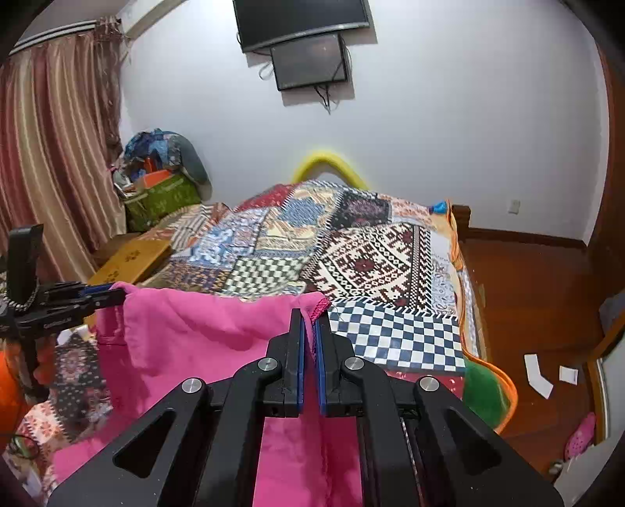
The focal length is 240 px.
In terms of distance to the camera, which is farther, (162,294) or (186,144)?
(186,144)

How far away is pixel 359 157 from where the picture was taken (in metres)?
1.305

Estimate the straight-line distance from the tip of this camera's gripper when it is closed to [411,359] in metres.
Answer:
0.201

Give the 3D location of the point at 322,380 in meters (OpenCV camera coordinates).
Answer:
(0.006, 0.042, 0.075)

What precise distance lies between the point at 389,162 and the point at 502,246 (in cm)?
96.3

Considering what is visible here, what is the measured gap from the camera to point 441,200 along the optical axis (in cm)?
130.0

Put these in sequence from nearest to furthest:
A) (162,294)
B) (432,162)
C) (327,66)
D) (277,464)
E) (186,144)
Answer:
1. (277,464)
2. (162,294)
3. (327,66)
4. (432,162)
5. (186,144)

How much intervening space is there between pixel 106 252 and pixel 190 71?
1327 mm

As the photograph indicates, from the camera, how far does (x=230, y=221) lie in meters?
0.711

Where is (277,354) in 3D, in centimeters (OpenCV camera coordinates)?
(-1.1, 3.8, 9.0)

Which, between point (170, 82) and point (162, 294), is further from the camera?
point (170, 82)

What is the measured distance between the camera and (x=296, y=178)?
148.3 cm

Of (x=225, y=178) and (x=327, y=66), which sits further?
(x=225, y=178)

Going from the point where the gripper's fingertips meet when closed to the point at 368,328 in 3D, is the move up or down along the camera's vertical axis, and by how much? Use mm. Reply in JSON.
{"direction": "down", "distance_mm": 58}

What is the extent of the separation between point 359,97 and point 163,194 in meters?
1.367

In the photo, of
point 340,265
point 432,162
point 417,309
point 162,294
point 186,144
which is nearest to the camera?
point 162,294

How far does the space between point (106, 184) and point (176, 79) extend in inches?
36.95

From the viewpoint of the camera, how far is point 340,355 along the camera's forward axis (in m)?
0.088

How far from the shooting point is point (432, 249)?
44.0cm

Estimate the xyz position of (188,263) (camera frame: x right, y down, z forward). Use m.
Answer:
(-0.319, 0.014, 0.605)

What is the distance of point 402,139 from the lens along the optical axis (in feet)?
3.790

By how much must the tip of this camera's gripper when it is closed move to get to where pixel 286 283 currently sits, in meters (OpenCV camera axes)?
(-0.036, 0.008, 0.303)

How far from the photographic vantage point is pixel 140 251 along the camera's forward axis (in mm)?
831

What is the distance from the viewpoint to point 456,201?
1.271 metres

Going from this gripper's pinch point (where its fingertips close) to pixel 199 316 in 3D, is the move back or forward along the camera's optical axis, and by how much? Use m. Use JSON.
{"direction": "forward", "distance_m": 0.036}

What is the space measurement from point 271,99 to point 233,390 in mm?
1523

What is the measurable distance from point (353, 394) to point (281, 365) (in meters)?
0.028
